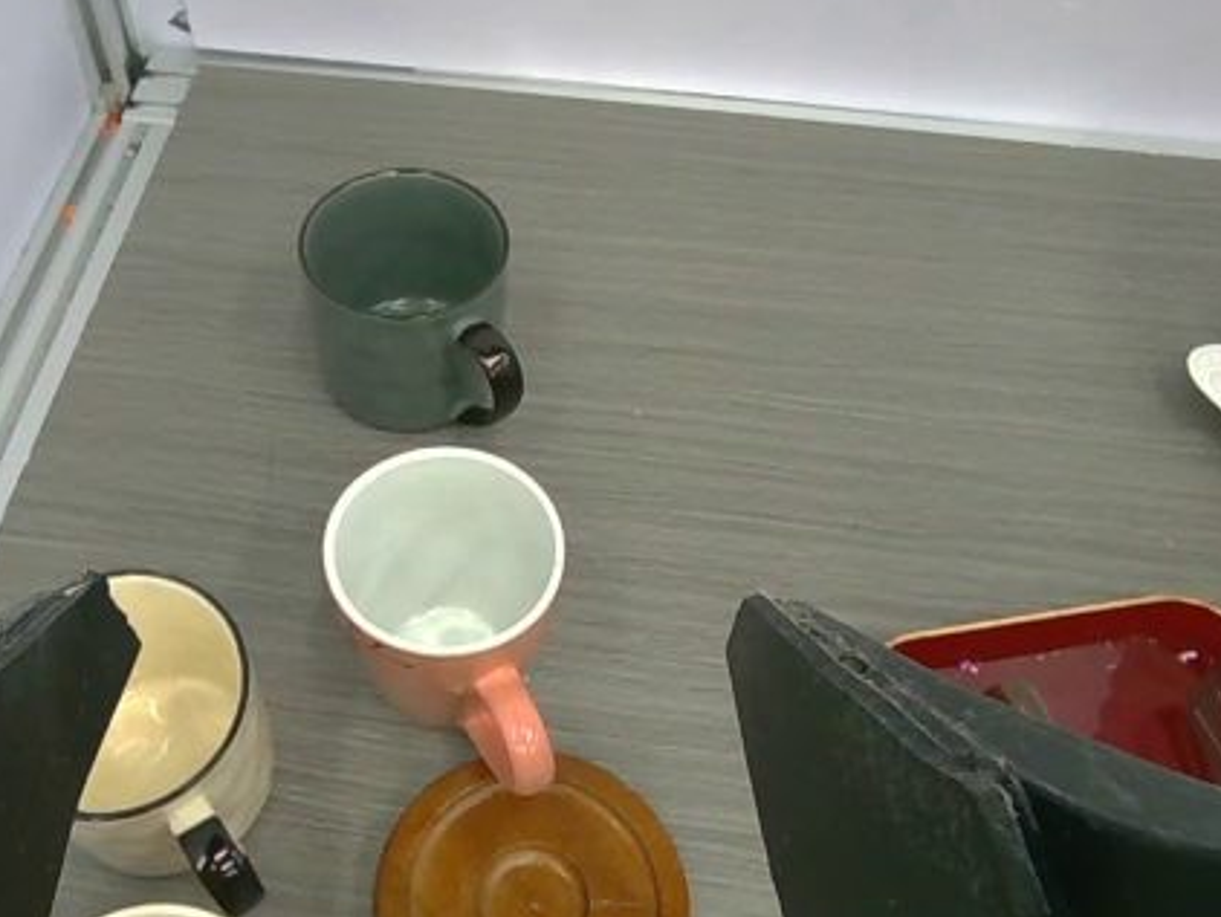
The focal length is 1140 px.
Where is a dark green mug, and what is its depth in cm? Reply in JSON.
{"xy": [403, 250], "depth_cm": 53.0}
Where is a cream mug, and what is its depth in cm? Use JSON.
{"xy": [203, 785], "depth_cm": 36.0}
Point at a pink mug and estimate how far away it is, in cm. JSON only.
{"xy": [441, 542], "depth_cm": 43.5}
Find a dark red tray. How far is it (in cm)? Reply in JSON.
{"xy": [1118, 669], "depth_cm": 46.2}
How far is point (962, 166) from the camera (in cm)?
63.0
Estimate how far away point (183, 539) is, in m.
0.503
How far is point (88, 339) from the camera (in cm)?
56.7
